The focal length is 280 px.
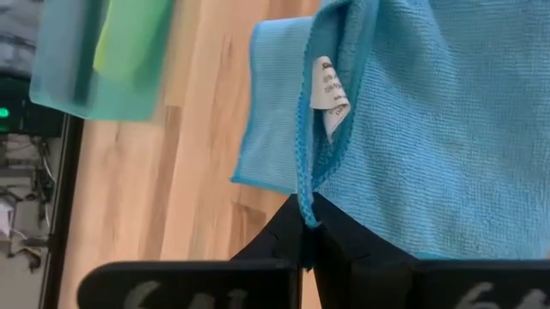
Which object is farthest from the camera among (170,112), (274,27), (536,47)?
(170,112)

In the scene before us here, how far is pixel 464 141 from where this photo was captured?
0.160 meters

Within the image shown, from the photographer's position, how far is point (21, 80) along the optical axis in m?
2.046

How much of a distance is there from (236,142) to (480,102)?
0.634ft

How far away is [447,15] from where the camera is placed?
0.165 meters

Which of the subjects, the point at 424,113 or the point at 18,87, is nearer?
the point at 424,113

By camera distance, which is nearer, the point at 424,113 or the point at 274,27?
the point at 424,113

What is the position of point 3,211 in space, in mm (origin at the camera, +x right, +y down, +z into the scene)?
(-2404, 473, 2416)

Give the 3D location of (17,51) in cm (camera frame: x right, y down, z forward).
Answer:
(-224.3, -91.4, 238.1)

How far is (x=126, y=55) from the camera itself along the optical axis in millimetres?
303

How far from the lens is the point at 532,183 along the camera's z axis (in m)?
0.145

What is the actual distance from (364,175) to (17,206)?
3287 millimetres

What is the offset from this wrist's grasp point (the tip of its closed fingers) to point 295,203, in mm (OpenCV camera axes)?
(-4, -4, -16)

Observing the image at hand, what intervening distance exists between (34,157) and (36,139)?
10.40 inches

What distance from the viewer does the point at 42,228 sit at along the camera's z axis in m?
2.415

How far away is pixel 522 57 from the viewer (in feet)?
0.484

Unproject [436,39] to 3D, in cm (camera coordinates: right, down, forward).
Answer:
(9.5, -7.1, 16.4)

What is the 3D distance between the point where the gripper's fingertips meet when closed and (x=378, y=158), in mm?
75

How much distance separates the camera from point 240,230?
263 millimetres

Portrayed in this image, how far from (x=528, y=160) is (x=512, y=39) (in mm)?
67

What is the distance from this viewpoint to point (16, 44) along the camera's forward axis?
236.2 cm

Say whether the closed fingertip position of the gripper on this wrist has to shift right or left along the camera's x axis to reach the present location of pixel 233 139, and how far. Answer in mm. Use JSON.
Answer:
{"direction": "left", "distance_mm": 53}

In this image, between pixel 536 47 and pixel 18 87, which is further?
pixel 18 87

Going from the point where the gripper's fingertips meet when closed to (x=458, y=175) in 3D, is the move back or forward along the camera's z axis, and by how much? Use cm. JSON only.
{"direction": "forward", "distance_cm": 4.9}

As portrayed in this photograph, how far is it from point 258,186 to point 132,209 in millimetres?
197

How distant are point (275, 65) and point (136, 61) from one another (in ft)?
0.600

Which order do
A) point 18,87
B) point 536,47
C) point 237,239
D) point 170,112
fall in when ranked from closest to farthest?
point 536,47 < point 237,239 < point 170,112 < point 18,87
